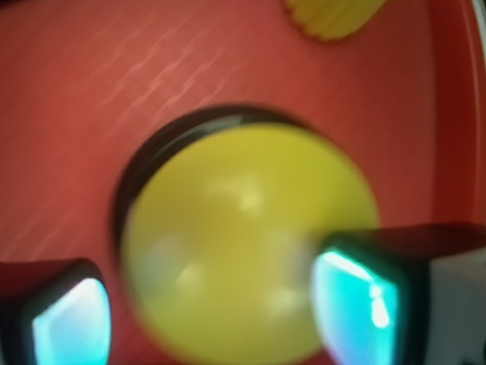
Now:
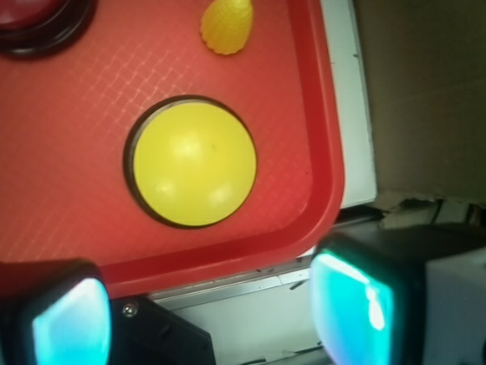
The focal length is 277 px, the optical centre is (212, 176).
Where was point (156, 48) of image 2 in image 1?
[199, 8]
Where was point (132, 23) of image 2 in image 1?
out of view
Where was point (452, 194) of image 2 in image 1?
out of view
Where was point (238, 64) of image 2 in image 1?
[343, 58]
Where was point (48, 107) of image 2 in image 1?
out of view
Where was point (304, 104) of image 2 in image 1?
[439, 143]
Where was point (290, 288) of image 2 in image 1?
out of view
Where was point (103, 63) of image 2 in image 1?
[94, 25]
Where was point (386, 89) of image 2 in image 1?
out of view
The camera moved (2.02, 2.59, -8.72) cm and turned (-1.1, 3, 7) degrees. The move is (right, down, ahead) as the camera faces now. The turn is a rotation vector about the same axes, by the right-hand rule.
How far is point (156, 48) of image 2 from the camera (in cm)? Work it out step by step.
Same point in image 1: (199, 8)
Lens distortion: small
Corrected for the turn = (199, 8) rotated by (1.1, -3, -7) degrees = (163, 3)
Parallax in y = 3 - 48 = -45 px
Pixels from centre = 3 - 176 = -173 px
Depth = (focal length * move down - pixels from centre * move ahead) / parallax = (277 * 2.59 - (-173) * (-8.72)) / (-45) = (717.43 - 1508.56) / (-45) = -791.13 / (-45) = 17.6 cm
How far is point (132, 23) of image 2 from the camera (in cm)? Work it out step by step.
Same point in image 1: out of view, so can't triangulate
Estimated depth ~ 17.3 cm
